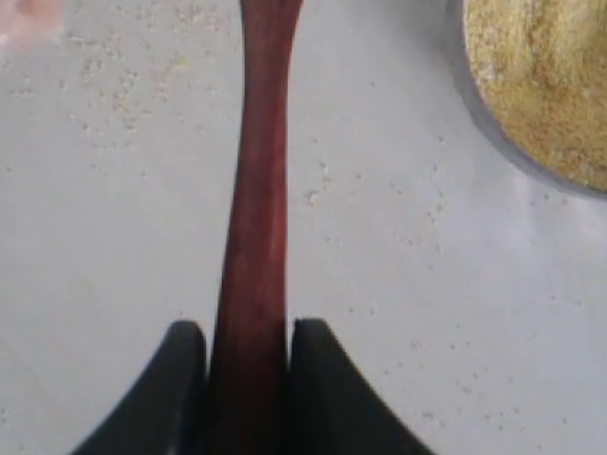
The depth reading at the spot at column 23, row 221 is 12 in.
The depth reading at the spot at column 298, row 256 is 13 in.
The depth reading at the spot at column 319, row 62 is 13 in.
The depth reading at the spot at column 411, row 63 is 13 in.
